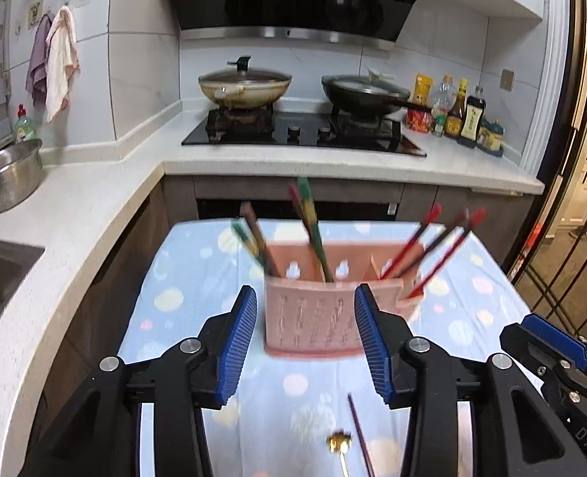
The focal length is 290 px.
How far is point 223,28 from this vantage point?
2.861ft

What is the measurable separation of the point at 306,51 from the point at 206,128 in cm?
55.9

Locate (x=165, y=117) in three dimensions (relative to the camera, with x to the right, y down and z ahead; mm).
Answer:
(-488, -446, 931)

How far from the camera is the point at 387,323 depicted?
0.09 meters

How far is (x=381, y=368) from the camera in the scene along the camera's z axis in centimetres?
7.9

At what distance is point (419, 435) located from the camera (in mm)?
47

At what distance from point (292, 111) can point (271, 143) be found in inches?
17.56

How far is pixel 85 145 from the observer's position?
62.4 cm

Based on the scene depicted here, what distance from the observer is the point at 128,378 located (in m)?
0.07

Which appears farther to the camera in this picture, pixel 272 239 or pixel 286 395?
pixel 272 239

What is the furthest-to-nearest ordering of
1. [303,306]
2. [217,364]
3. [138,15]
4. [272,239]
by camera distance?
[138,15], [272,239], [303,306], [217,364]

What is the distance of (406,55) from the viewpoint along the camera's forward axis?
1011mm

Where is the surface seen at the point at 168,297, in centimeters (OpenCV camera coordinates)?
(-19.2, 9.2, 40.3)

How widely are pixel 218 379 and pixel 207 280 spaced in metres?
0.38

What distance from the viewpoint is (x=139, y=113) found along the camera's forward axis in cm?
74.7

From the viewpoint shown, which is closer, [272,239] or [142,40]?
[272,239]

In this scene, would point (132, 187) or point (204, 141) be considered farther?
point (204, 141)

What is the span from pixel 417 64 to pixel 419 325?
1.18 m

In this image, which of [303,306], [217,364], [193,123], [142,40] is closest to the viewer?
[217,364]

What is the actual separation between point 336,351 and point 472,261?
14.85 inches

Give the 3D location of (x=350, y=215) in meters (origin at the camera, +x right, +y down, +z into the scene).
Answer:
(0.166, -0.066, 0.821)

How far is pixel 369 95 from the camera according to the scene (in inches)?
30.81

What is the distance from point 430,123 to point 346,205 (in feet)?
2.08
